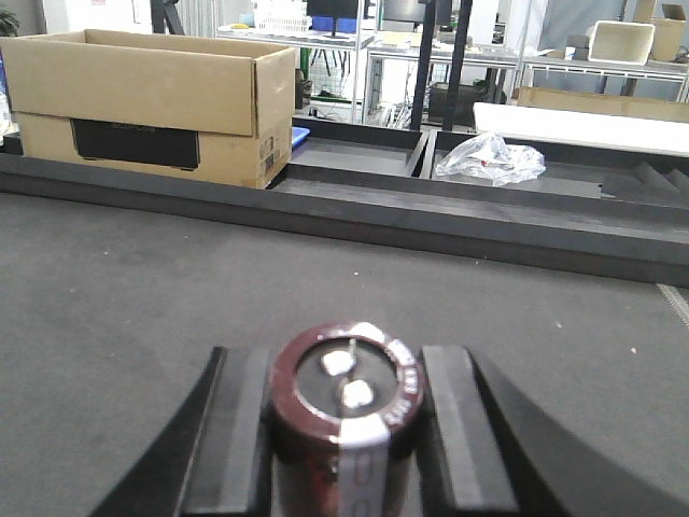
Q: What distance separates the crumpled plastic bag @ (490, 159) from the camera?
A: It's about 1.574 m away.
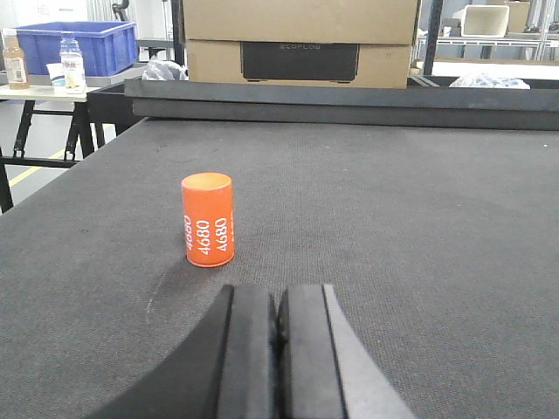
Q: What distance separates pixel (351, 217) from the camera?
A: It's about 0.508 m away.
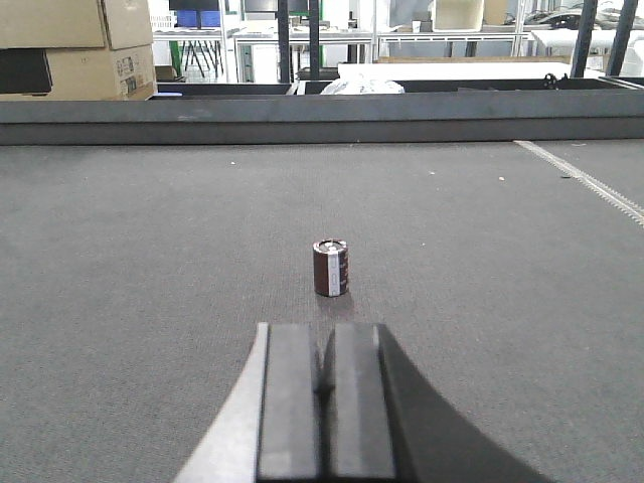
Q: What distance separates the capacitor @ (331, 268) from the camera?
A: It's about 0.409 m away.
